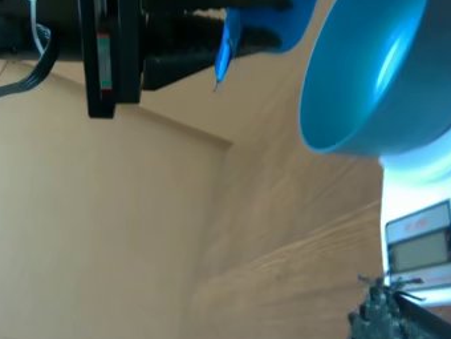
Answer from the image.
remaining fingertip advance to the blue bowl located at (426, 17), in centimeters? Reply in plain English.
Looking down the gripper's axis, the fingertips are behind the blue bowl located at (426, 17) by 17.6 cm.
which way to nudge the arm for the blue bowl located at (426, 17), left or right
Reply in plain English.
To reach the blue bowl located at (426, 17), the hand has to go right.
